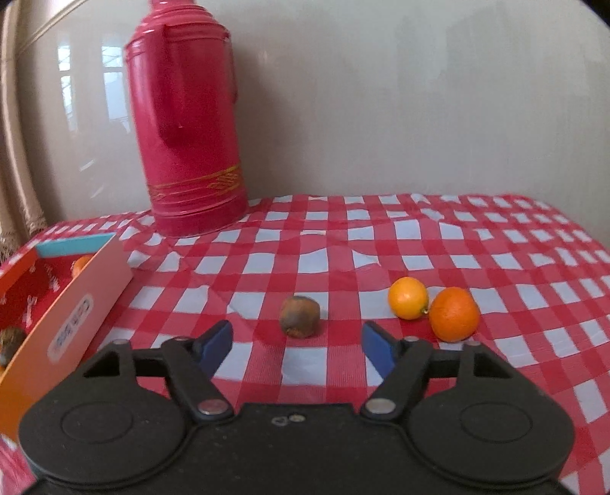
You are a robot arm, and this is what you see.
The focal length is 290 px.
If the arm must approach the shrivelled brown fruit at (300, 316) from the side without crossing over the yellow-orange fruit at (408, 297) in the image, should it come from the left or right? left
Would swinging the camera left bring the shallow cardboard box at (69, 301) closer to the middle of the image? yes
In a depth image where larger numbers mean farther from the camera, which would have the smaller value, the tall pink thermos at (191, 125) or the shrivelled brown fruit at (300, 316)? the shrivelled brown fruit
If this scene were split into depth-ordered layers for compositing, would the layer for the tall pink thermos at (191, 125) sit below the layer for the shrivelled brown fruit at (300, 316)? yes
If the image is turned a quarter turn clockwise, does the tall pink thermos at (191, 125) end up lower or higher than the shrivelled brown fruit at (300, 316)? higher
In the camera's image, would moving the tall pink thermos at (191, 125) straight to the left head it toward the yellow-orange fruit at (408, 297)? no
